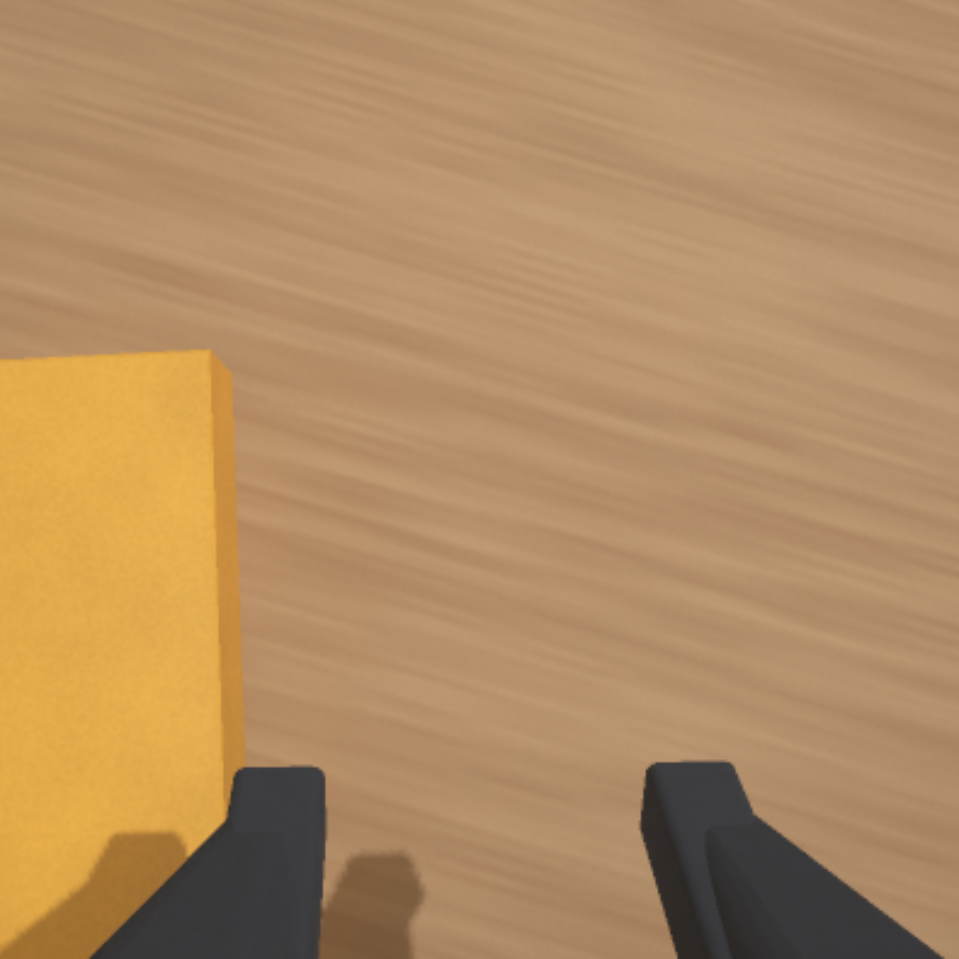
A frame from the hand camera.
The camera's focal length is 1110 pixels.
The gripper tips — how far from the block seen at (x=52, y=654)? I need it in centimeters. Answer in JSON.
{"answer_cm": 6.6}
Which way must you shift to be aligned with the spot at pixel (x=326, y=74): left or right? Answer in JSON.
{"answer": "left"}
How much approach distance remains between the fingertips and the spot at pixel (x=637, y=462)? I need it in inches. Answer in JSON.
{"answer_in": 2.7}
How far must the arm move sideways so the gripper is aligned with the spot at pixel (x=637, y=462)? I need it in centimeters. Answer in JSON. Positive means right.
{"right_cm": 3.0}
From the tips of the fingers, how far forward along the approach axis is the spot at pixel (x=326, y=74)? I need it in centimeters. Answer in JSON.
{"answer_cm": 10.3}
